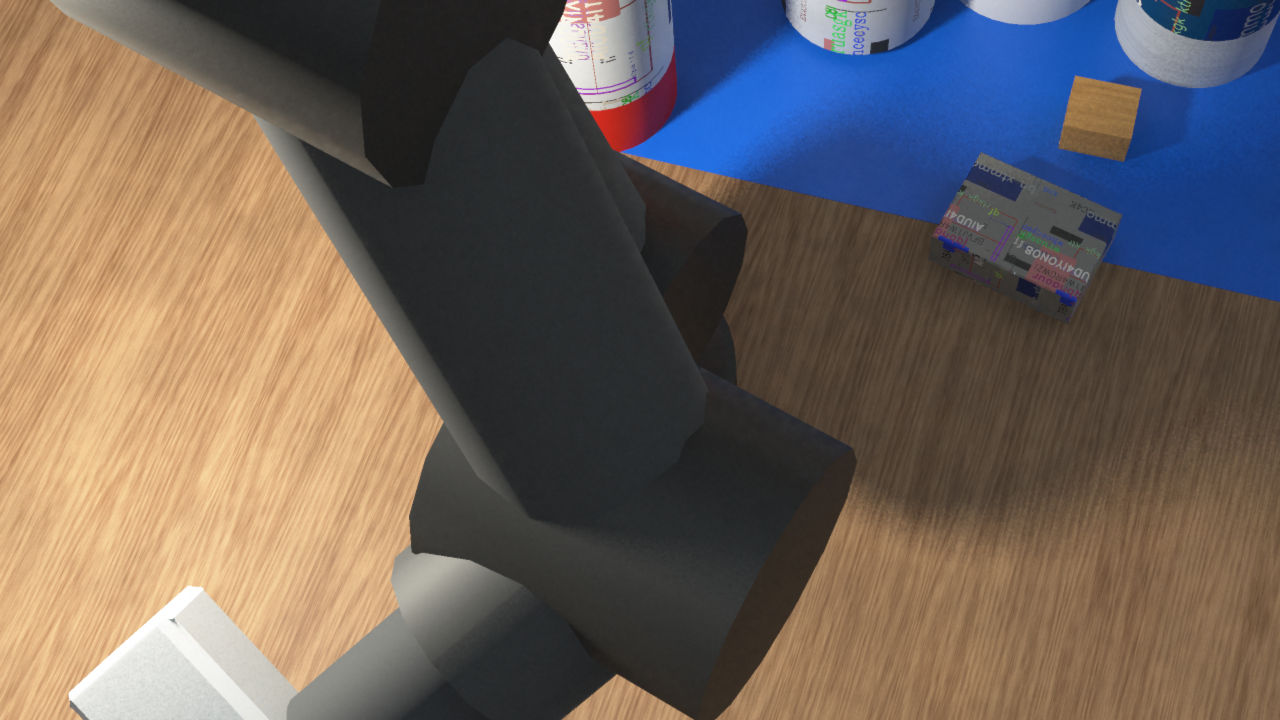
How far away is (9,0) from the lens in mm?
990

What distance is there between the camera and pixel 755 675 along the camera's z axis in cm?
80.8

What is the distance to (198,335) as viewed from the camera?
0.897 meters

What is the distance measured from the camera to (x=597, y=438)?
0.516m

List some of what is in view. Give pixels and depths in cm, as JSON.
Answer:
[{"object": "block", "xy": [1100, 118], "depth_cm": 89.3}]

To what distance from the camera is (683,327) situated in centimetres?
73.8

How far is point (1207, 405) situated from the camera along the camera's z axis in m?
0.849

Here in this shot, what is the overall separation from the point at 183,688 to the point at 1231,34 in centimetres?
57.9

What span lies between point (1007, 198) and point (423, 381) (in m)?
0.433

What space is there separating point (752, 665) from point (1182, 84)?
469 millimetres

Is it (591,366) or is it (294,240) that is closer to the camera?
(591,366)

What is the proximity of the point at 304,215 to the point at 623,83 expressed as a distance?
17.6 centimetres

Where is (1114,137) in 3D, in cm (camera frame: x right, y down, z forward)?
(22.8, -10.7, 89.0)

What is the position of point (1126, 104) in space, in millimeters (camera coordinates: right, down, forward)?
(235, -124, 895)

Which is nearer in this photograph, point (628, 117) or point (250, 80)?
point (250, 80)

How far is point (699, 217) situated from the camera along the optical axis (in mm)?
712

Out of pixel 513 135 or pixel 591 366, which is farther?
pixel 591 366

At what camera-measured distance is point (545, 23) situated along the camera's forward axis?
48.3 cm
